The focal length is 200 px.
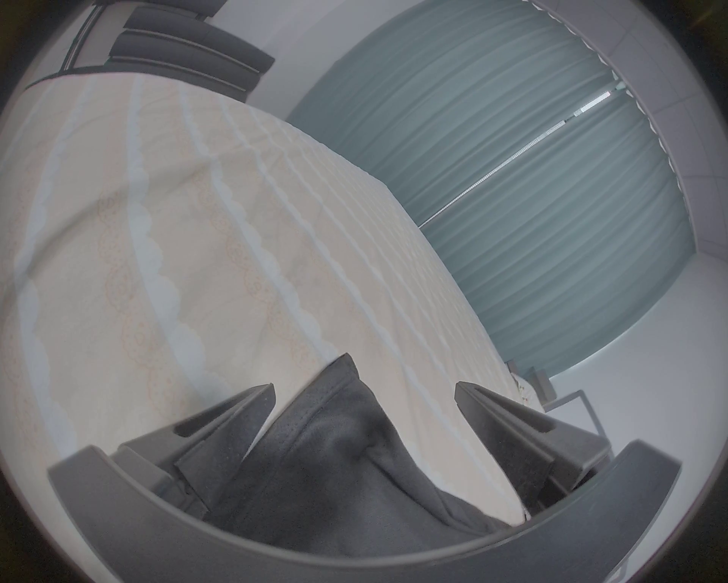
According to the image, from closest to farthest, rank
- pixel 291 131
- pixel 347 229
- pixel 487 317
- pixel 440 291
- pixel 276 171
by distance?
1. pixel 276 171
2. pixel 347 229
3. pixel 291 131
4. pixel 440 291
5. pixel 487 317

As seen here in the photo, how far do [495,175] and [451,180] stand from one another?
1.008 feet

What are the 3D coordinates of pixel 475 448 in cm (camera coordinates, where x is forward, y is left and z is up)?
(22.3, -17.1, -23.7)

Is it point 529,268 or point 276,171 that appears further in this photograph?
point 529,268

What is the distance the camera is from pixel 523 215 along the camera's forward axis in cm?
104.3

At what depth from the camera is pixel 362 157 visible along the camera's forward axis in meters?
1.378

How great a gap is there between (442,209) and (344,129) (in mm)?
1083

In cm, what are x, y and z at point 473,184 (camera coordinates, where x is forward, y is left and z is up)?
(113.4, -75.5, 73.8)

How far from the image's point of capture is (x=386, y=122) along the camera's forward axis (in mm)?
1226

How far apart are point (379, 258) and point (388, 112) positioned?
1.610 metres

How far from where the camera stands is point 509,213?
3.544ft

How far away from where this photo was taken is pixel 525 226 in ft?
3.467

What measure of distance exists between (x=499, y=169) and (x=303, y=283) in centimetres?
154.3

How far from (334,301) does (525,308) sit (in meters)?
1.606

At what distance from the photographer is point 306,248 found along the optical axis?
18.7 cm

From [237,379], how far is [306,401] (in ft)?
0.136

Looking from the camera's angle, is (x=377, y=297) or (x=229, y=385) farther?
(x=377, y=297)

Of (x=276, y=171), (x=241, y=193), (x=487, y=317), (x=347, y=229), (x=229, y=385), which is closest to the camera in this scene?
(x=229, y=385)

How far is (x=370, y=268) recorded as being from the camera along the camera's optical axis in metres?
0.274

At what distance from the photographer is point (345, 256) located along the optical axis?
0.237 metres

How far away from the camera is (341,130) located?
138.1 cm

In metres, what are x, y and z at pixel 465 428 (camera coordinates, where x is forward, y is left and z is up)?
(0.231, -0.148, -0.198)

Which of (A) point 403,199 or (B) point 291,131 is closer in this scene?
(B) point 291,131
